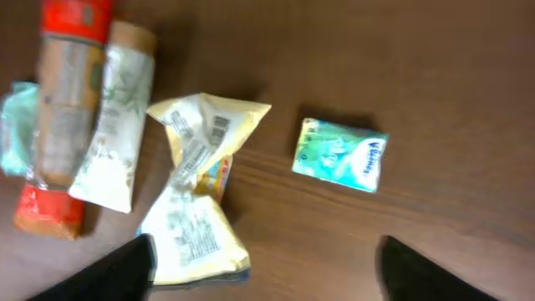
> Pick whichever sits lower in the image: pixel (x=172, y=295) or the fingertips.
Pixel (x=172, y=295).
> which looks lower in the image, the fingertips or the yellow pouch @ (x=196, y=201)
The fingertips.
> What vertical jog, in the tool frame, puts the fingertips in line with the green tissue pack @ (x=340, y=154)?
Down by 3 centimeters.
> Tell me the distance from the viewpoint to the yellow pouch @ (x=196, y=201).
23 centimeters.
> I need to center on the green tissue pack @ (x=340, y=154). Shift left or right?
Right.
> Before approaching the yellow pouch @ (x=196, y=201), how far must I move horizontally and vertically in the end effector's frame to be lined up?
Left by 6 centimeters, down by 6 centimeters.
